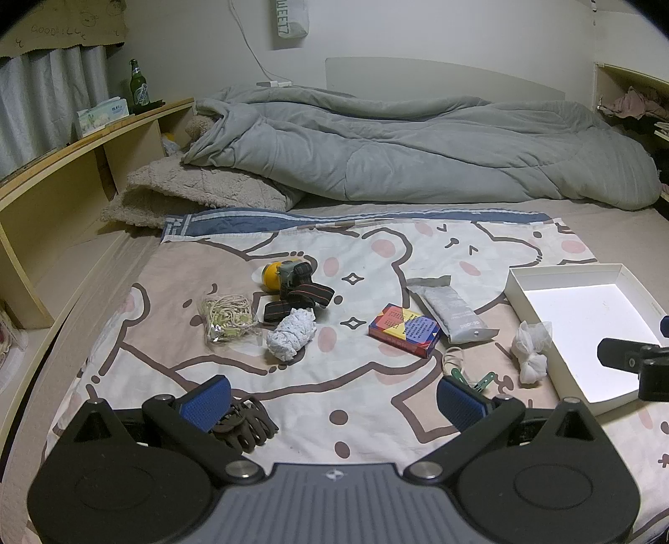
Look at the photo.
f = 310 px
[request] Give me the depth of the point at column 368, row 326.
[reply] Maybe 46.1 cm.
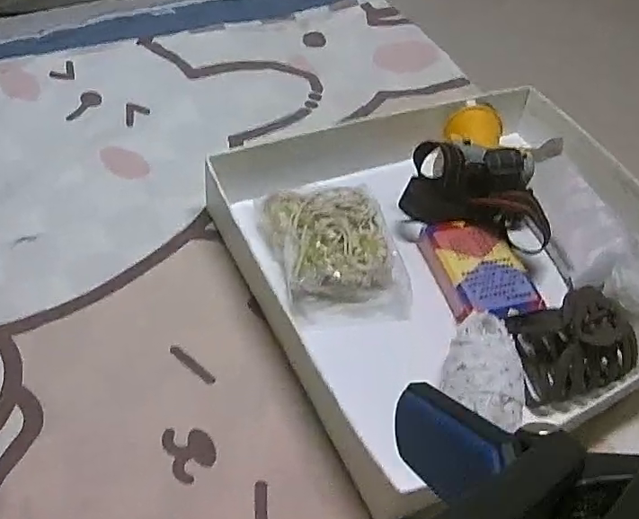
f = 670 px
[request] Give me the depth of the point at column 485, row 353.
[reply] Maybe 38.1 cm.
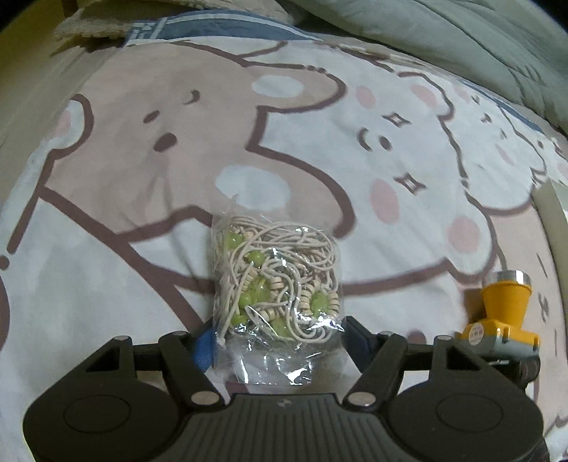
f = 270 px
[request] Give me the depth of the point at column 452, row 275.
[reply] Maybe 20.1 cm.
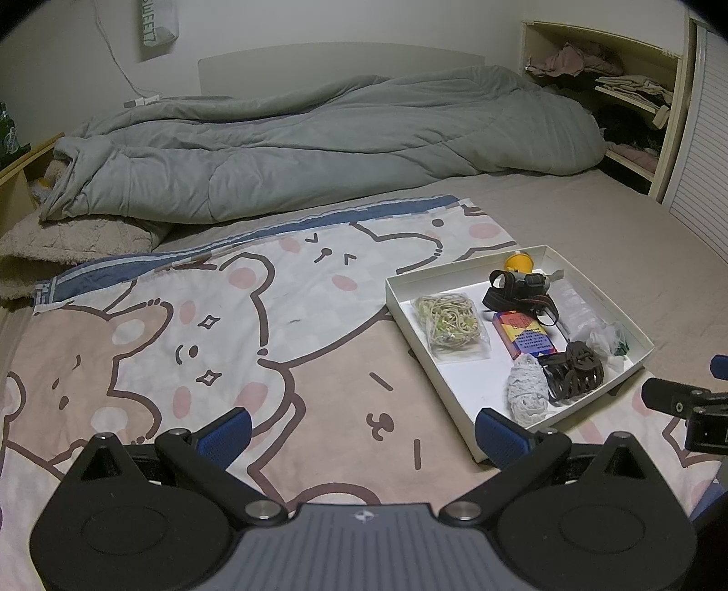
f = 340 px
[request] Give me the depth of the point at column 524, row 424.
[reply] Maybe 33.3 cm.
